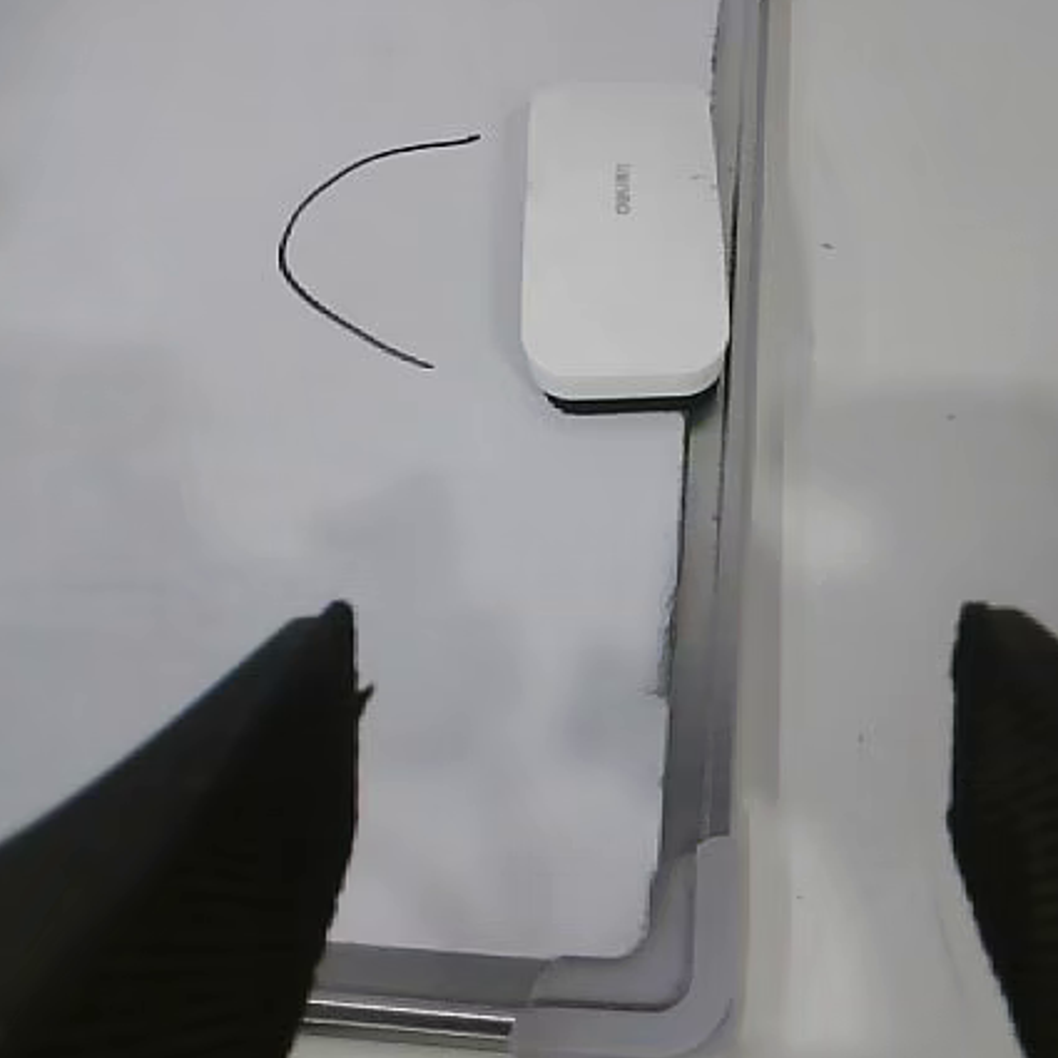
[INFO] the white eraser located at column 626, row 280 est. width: 0.061m.
